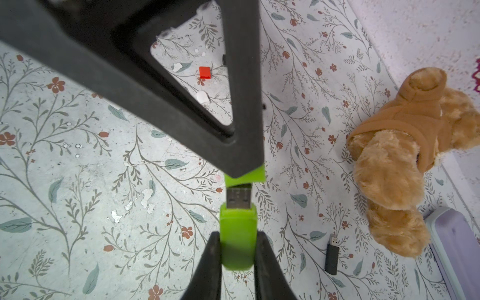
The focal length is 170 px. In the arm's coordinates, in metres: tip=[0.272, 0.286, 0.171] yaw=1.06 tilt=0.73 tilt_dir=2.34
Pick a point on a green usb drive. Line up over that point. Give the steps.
Green usb drive: at (238, 233)
Spot straight below the gripper: (239, 242)
Error right in the image ≈ -0.004 m
Error up in the image ≈ 0.007 m
Image right, in the arm's axes = (cos(yaw), sin(yaw)) = (cos(1.06), sin(1.06)) = (0.489, 0.872)
Image up, in the arm's axes = (-sin(yaw), cos(yaw)) = (-0.872, 0.489)
Move = error right × image right + error up × image up = -0.004 × (0.489, 0.872) + 0.007 × (-0.872, 0.489) = (-0.008, 0.000) m
Goal = tip + move = (0.272, 0.286) + (-0.008, 0.000) = (0.264, 0.286) m
Length of the move = √((-0.008)² + 0.000²) = 0.008 m
Lined up before moving (within 0.02 m)? 0.008 < 0.02, so yes
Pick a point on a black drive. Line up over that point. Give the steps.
Black drive: at (332, 255)
Spot straight below the gripper: (239, 242)
Error right in the image ≈ 0.195 m
Error up in the image ≈ -0.067 m
Image right, in the arm's axes = (cos(yaw), sin(yaw)) = (cos(1.06), sin(1.06)) = (0.489, 0.872)
Image up, in the arm's axes = (-sin(yaw), cos(yaw)) = (-0.872, 0.489)
Move = error right × image right + error up × image up = 0.195 × (0.489, 0.872) + (-0.067) × (-0.872, 0.489) = (0.154, 0.137) m
Goal = tip + move = (0.272, 0.286) + (0.154, 0.137) = (0.426, 0.423) m
Length of the move = √(0.154² + 0.137²) = 0.206 m
Lined up before moving (within 0.02 m)? 0.206 ≥ 0.02, so no
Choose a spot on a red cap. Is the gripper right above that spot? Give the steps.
Red cap: at (205, 73)
Spot straight below the gripper: (239, 242)
Error right in the image ≈ -0.022 m
Error up in the image ≈ 0.192 m
Image right, in the arm's axes = (cos(yaw), sin(yaw)) = (cos(1.06), sin(1.06)) = (0.489, 0.872)
Image up, in the arm's axes = (-sin(yaw), cos(yaw)) = (-0.872, 0.489)
Move = error right × image right + error up × image up = -0.022 × (0.489, 0.872) + 0.192 × (-0.872, 0.489) = (-0.178, 0.075) m
Goal = tip + move = (0.272, 0.286) + (-0.178, 0.075) = (0.094, 0.361) m
Length of the move = √((-0.178)² + 0.075²) = 0.193 m
Lined up (within 0.02 m)? 0.193 ≥ 0.02, so no
